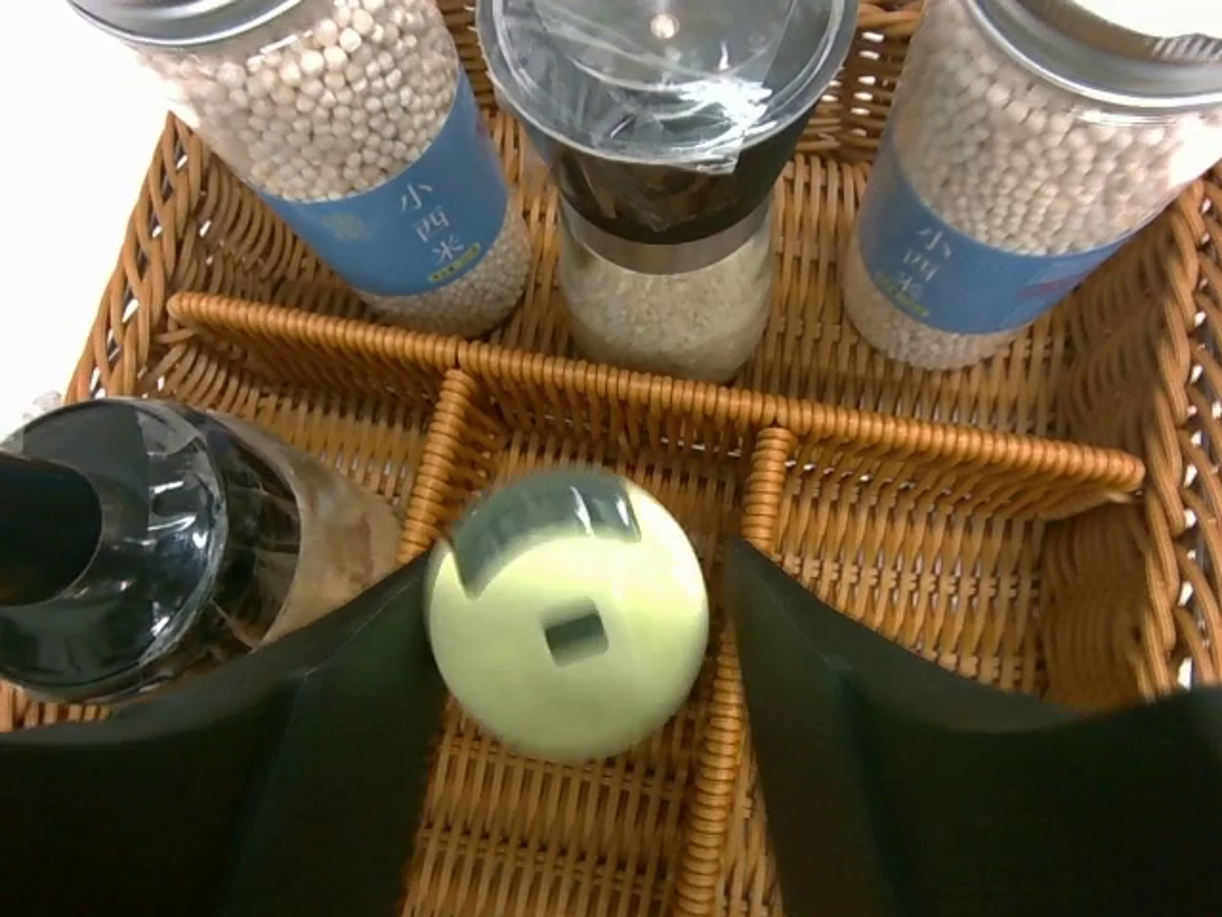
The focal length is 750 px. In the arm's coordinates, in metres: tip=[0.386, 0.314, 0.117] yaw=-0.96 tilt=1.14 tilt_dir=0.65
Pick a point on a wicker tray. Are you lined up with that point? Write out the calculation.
Wicker tray: pixel (1012, 514)
Where the gripper would land if lowered straight down: (589, 562)
Offset right in the image ~ 0.113 m
Offset up in the image ~ 0.021 m
Image right, in the arm's axes = (cos(yaw), sin(yaw)) = (cos(-0.96), sin(-0.96)) = (0.574, -0.819)
Image up, in the arm's axes = (-sin(yaw), cos(yaw)) = (0.819, 0.574)
Move = offset right * image right + offset up * image up = 0.113 * (0.574, -0.819) + 0.021 * (0.819, 0.574) = (0.082, -0.080) m
New position = tip + move = (0.386, 0.314) + (0.082, -0.080) = (0.468, 0.234) m
Distance to move = sqrt(0.082**2 + (-0.080)**2) = 0.115 m
Lined up (within 0.02 m)? 0.115 >= 0.02, so no
